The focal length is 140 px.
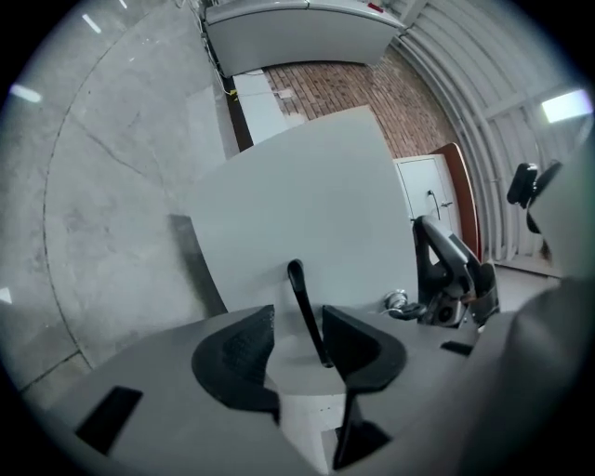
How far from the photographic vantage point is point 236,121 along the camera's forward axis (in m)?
0.731

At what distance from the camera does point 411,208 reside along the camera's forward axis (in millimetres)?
308

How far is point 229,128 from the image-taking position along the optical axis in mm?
605

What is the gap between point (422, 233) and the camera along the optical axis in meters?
0.135

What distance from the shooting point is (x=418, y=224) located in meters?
0.138

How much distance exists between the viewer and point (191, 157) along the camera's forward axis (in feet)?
0.752

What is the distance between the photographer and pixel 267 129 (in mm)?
775

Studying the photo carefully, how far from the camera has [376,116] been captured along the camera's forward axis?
0.846 m

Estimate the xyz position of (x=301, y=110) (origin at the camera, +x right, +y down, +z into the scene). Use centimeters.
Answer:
(4.2, -92.3, 81.3)

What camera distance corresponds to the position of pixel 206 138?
0.998 feet
